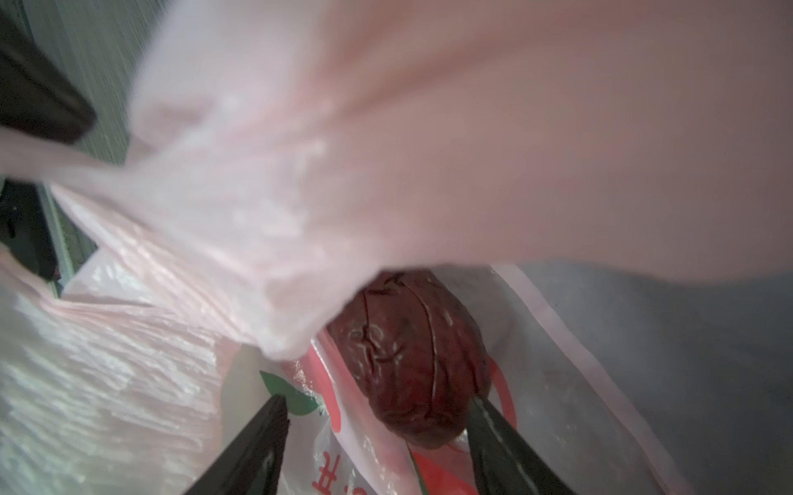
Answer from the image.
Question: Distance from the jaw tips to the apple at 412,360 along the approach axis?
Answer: 1.1 cm.

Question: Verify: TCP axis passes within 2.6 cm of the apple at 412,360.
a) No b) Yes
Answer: b

